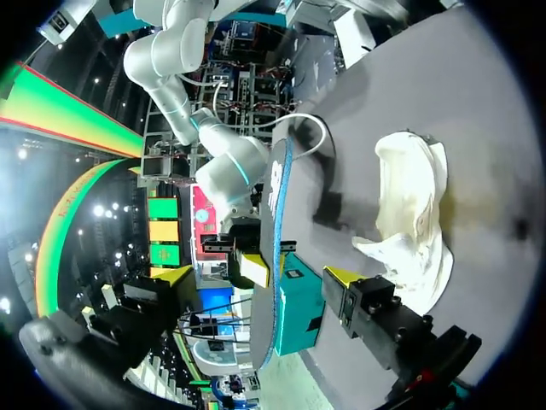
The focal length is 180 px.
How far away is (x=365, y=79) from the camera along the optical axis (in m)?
0.296

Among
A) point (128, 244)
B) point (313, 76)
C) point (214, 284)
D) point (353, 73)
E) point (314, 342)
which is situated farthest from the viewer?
point (214, 284)

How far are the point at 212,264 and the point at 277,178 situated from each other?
7.630 meters

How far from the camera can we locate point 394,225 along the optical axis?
0.199 m

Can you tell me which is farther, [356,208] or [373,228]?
[356,208]

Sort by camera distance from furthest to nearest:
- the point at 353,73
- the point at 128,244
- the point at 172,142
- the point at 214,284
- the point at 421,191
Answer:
the point at 214,284 > the point at 128,244 > the point at 172,142 > the point at 353,73 > the point at 421,191

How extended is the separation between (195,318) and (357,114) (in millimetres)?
2884

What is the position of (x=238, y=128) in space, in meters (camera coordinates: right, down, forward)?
(-0.380, -1.025, 2.284)

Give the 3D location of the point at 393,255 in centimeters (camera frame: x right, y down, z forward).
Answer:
(12.7, 5.1, 14.2)

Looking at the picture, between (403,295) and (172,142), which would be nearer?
(403,295)

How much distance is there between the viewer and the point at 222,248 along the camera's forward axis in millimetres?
243

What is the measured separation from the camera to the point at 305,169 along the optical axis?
0.627m

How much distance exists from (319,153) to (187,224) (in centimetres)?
727.5

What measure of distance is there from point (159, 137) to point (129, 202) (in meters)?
5.354

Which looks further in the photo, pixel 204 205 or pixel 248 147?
pixel 204 205

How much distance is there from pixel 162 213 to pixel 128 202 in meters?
1.558

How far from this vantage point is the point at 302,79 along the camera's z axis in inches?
79.50

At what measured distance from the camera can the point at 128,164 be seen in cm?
463.0

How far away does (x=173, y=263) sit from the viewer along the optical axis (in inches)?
267.56

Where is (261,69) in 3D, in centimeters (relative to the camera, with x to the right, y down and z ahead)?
(-8.0, -214.6, 230.2)

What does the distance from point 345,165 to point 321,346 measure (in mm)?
592

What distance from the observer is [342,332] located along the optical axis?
0.377 meters

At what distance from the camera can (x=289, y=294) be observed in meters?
0.442
